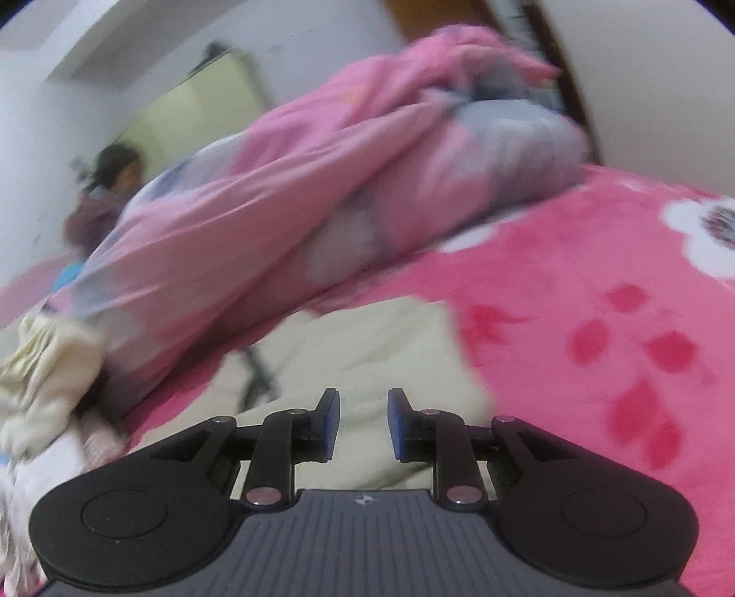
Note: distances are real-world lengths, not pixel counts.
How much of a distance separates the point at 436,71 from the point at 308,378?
1.881 feet

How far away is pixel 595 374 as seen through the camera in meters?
0.21

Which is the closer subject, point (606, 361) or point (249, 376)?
point (606, 361)

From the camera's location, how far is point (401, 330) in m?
0.33

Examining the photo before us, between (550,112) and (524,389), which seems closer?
(524,389)

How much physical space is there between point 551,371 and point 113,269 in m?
0.54

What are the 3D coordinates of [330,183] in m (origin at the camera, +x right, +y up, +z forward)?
(-0.044, 0.174, 0.430)

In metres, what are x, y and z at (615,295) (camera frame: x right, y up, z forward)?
(0.234, 0.018, 0.257)

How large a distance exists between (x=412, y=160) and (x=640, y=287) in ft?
1.22

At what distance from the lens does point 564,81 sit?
1.20m

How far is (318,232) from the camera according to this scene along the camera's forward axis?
51.0 cm

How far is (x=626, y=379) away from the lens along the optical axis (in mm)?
185

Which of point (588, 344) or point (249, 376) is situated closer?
point (588, 344)

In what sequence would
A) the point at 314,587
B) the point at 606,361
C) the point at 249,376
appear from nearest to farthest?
the point at 314,587, the point at 606,361, the point at 249,376

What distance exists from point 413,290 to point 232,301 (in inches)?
10.62

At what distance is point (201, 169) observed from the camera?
404 millimetres

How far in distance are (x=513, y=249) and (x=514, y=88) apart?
0.41m

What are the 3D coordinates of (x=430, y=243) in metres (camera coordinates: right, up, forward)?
(0.107, 0.115, 0.540)

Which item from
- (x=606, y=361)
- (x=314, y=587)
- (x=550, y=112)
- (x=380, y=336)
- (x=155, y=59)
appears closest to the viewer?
(x=314, y=587)

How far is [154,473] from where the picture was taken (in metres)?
0.06

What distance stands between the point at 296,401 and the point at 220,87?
2083 mm

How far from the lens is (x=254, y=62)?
1824 mm

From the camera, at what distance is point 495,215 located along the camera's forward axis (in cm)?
53.2
